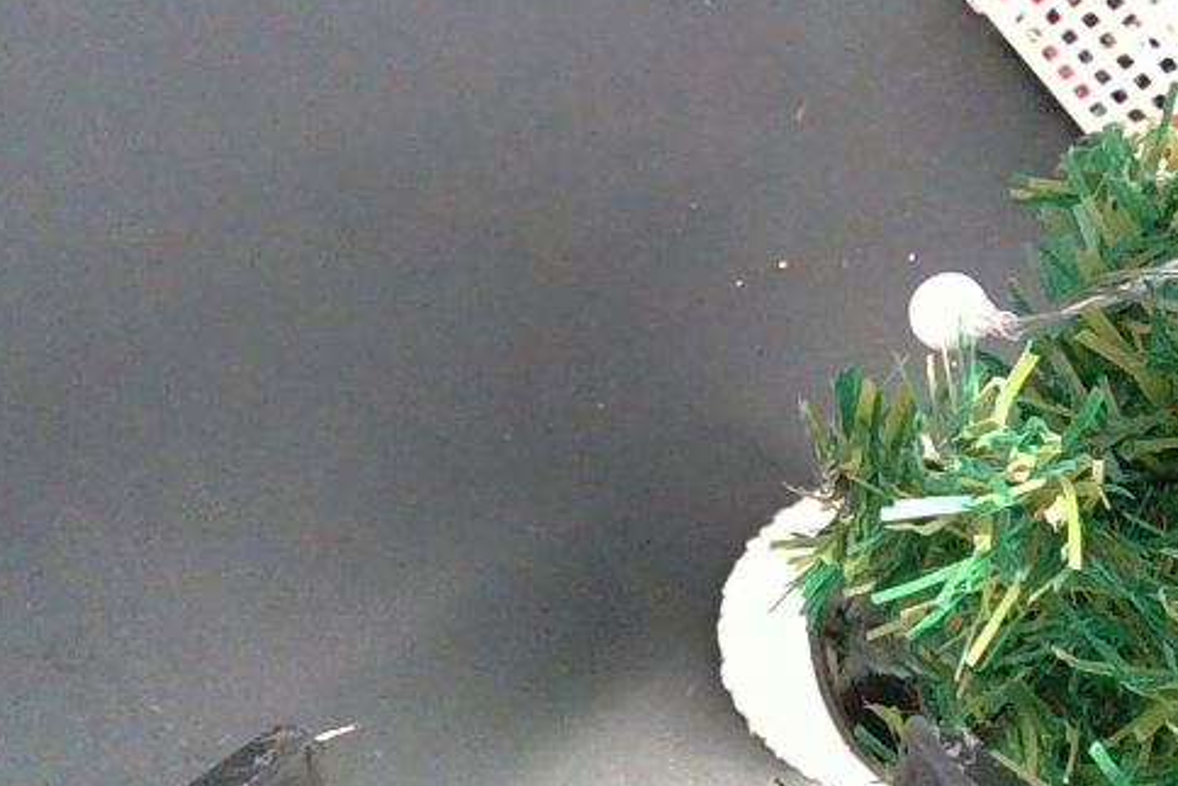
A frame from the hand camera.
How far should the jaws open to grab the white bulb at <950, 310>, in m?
~0.016 m
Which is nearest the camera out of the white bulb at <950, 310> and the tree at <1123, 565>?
the tree
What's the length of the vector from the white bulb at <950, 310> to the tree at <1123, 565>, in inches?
~3.4 in
